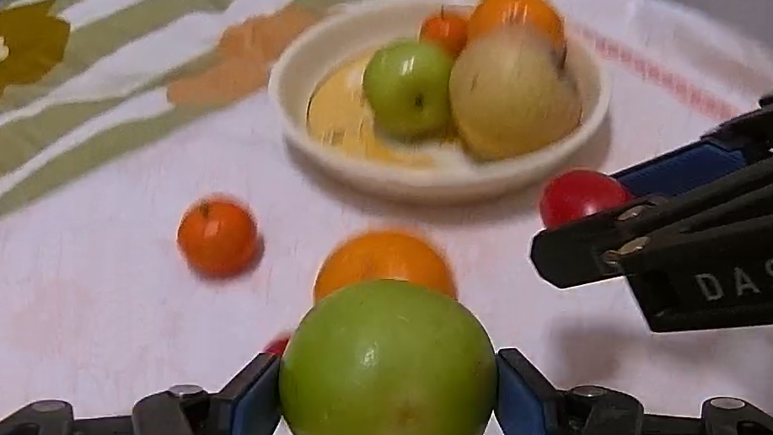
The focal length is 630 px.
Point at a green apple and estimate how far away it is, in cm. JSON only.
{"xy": [389, 370], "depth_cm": 12.3}
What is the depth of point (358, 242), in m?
0.25
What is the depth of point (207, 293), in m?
0.29
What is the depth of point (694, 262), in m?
0.10
